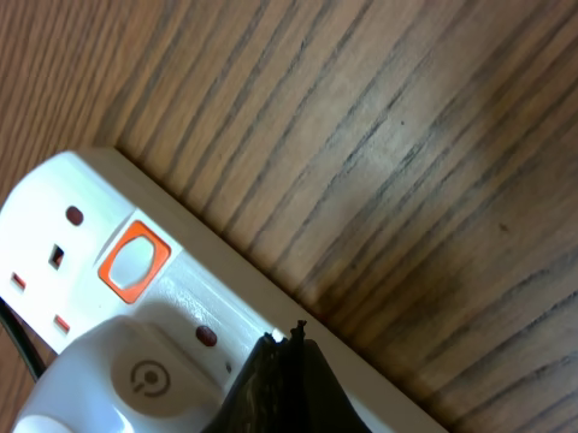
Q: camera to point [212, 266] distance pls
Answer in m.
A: roughly 0.115 m
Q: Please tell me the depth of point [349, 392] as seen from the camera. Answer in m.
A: roughly 0.105 m
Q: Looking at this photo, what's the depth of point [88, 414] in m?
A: roughly 0.084 m
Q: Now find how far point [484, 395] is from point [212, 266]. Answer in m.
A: roughly 0.087 m
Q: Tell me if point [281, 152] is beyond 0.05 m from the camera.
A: yes
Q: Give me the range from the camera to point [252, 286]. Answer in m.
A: roughly 0.118 m
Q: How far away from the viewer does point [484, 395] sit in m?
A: roughly 0.110 m
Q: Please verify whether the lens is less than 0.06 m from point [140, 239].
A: no
